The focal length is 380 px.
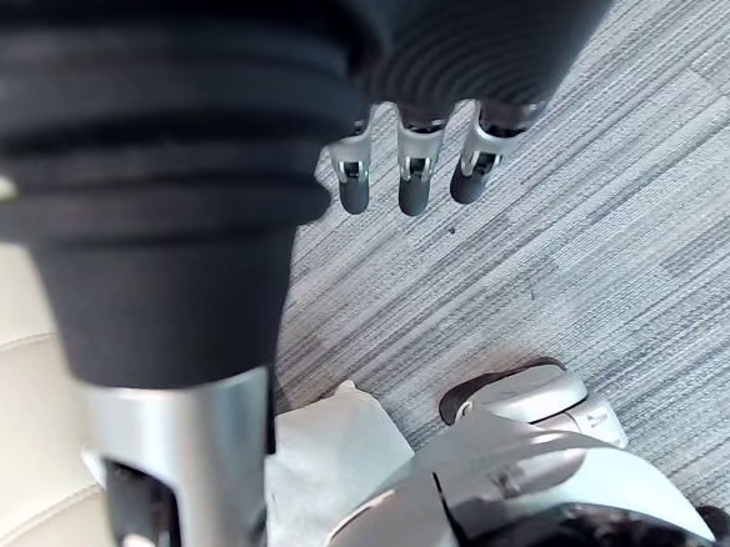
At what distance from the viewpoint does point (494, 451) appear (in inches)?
4.90

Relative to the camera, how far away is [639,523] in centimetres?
9.1

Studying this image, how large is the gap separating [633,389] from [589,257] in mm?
187

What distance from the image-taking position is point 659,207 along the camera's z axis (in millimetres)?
534

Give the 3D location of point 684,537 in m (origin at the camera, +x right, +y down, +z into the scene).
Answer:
(0.078, 0.065, 0.088)

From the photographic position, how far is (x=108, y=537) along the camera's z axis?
0.33 meters

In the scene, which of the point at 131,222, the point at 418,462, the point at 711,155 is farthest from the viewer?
the point at 711,155

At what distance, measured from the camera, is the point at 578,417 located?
0.49 m

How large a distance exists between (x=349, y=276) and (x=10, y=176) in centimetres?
63.6

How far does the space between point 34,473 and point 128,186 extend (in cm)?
47.2

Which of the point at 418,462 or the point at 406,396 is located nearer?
the point at 418,462

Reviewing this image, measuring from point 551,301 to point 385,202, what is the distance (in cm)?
32.1

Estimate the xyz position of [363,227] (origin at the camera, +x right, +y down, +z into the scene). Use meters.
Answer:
(-0.004, -0.084, 0.698)

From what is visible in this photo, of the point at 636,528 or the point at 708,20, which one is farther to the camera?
the point at 708,20

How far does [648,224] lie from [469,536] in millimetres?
588

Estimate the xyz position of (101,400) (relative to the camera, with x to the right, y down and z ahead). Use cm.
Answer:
(-4.2, 2.0, 5.9)

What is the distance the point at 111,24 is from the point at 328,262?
0.67m

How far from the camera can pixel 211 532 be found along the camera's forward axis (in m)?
0.06

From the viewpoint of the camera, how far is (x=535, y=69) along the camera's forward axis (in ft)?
0.27

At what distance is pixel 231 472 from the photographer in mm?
63

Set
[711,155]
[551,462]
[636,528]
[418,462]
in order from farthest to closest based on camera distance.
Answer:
[711,155], [418,462], [551,462], [636,528]

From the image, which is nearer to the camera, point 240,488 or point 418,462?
point 240,488

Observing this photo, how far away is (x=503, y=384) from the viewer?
54.1cm
